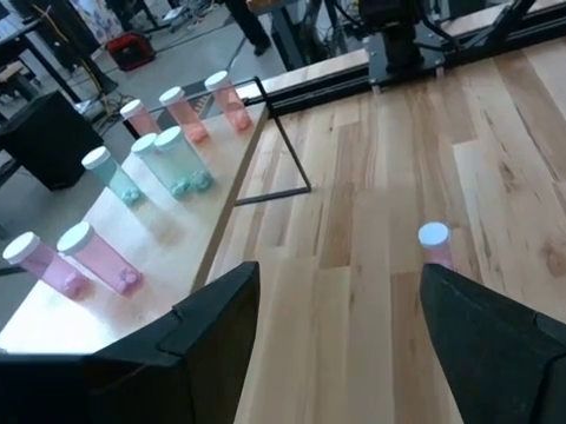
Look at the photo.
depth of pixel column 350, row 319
38.4 centimeters
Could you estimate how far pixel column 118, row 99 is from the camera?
398.2 centimeters
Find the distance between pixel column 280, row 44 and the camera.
187.3 centimeters
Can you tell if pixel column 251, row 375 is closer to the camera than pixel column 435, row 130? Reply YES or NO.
YES
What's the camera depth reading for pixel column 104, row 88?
409.0 centimeters
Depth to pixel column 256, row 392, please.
37.4 centimeters
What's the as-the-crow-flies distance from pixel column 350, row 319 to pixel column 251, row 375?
11.5 centimeters
